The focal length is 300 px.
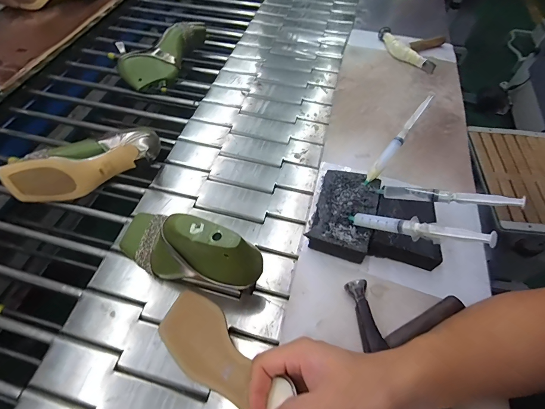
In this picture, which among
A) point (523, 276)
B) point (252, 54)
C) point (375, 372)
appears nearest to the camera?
point (375, 372)

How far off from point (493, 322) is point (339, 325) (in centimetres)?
15.7

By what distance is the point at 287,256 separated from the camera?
463 mm

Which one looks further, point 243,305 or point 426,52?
point 426,52

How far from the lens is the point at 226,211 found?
51.0 centimetres

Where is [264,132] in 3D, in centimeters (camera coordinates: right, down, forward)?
(-1.7, -15.0, 61.7)

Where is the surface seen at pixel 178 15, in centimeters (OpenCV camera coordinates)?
(-29.6, -59.3, 93.0)

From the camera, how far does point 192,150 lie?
594 mm

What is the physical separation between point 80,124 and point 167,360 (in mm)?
522

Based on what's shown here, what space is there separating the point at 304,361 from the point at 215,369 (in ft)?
0.403

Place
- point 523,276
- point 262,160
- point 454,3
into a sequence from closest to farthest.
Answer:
1. point 262,160
2. point 523,276
3. point 454,3

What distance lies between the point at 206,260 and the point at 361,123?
384 mm

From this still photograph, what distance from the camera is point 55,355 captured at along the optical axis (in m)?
0.387

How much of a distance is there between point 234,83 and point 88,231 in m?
0.541

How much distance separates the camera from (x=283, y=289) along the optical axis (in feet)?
1.445

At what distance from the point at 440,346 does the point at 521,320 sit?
0.312 feet

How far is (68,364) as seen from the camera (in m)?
0.381

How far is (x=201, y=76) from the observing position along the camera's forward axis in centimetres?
76.2

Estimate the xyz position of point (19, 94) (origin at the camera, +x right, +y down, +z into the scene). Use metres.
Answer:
(-0.588, -0.256, 0.690)

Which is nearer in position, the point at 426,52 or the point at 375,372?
the point at 375,372

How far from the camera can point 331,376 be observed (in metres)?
0.245

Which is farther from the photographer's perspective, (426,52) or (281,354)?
(426,52)

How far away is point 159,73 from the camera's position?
2.240 ft
